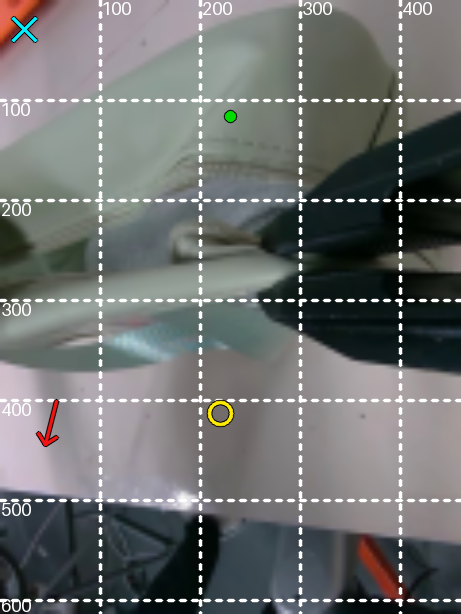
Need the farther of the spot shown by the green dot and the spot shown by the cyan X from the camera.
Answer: The spot shown by the cyan X is more distant.
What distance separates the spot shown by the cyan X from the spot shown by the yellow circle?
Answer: Close to 0.422 m.
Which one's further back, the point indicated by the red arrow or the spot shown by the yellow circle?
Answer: The point indicated by the red arrow is deeper.
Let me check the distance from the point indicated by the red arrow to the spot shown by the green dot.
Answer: Straight line: 0.419 m.
